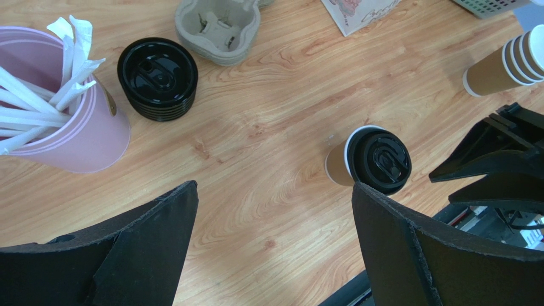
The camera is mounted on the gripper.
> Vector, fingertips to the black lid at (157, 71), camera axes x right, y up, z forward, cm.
(-14.6, 12.4, 19.3)
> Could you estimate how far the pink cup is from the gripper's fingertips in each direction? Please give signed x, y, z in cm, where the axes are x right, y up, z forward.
(-19.3, 2.7, 12.7)
